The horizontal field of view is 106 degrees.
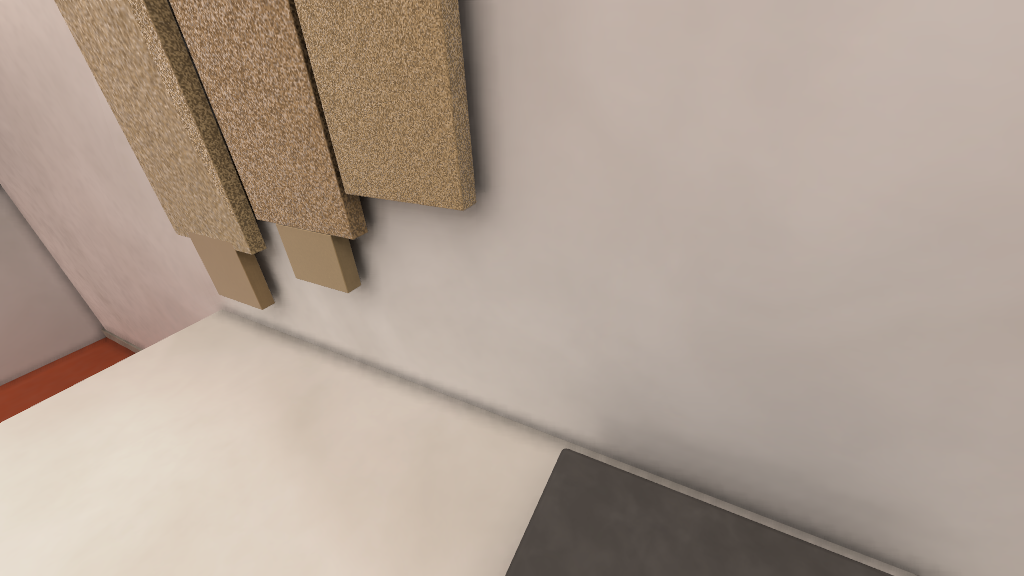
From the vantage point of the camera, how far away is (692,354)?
1.736 ft

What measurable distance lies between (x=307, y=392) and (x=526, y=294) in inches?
23.35

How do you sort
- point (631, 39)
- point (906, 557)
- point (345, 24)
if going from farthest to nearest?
point (906, 557) > point (345, 24) > point (631, 39)

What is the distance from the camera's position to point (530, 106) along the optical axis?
0.468 metres

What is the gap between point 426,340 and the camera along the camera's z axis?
791mm

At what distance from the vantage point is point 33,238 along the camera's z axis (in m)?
1.738

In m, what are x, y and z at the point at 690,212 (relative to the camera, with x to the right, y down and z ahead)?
(0.203, -0.086, 0.443)

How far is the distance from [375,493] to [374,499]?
0.011 meters

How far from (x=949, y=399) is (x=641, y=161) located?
0.413 m

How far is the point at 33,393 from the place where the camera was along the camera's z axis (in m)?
1.690

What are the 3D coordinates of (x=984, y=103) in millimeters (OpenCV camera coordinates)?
(370, -144, 305)

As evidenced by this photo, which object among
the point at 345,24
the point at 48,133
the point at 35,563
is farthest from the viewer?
the point at 48,133

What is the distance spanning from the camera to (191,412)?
2.752 ft

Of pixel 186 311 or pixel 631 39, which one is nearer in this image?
pixel 631 39

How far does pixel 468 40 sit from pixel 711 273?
1.315 feet

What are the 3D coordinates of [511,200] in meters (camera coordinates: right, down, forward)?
(-0.001, -0.122, 0.542)

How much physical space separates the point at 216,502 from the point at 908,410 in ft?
3.283

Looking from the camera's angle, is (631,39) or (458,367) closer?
(631,39)

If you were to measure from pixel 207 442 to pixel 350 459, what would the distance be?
305mm

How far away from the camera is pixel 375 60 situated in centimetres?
47.1

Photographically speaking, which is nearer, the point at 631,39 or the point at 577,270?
the point at 631,39

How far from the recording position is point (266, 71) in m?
0.561

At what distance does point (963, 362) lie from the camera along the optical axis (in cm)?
39.3
